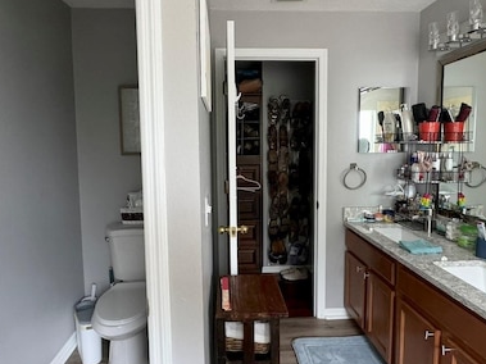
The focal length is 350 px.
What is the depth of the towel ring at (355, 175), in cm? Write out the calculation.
Opposite edges: (354, 162), (354, 190)
True size ≈ 21.7 cm
Size in pixels = 190 - 162 = 28 px
Distance from the camera = focal length · true size / size in pixels = 350 · 21.7 / 28 = 271.2 cm
